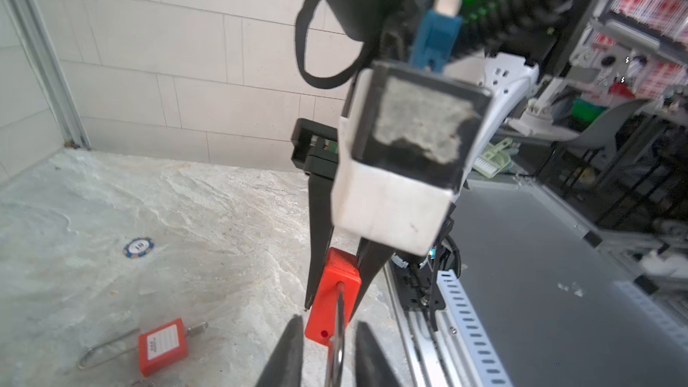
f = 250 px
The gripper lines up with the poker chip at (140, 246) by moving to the left.
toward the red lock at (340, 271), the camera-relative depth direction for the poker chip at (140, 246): closer
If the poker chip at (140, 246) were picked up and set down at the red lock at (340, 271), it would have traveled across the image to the right.
